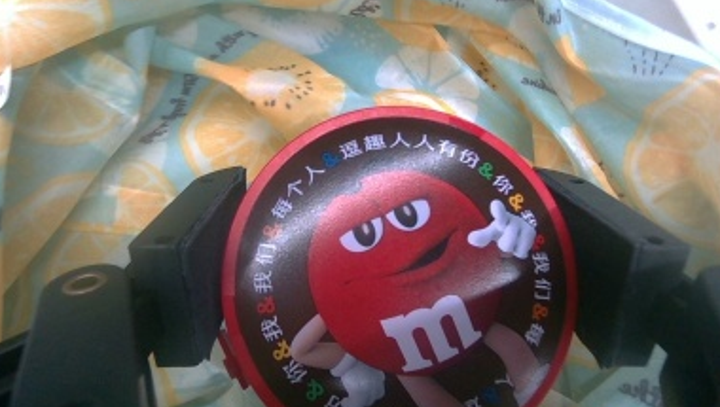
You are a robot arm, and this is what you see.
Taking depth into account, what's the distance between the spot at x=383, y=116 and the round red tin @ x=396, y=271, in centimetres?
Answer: Approximately 3.1 centimetres.
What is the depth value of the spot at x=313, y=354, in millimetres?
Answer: I'd say 78 millimetres.
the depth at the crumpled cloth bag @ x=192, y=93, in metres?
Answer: Around 0.148 metres.
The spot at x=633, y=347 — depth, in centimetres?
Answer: I'd estimate 7.7 centimetres.
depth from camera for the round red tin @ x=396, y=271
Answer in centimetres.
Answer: It's 8.0 centimetres away.
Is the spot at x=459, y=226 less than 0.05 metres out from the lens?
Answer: No
